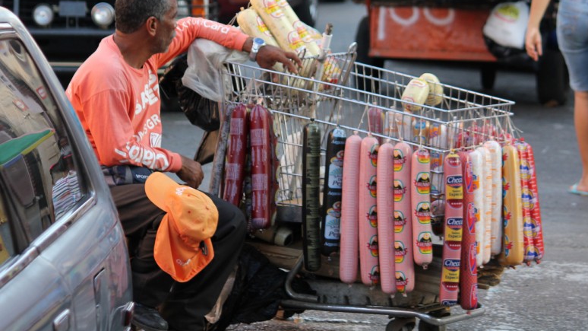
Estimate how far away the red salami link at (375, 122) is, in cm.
921.1
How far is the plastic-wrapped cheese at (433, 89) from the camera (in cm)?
996.1
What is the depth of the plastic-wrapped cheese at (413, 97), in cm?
968.0
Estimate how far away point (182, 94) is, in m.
9.883
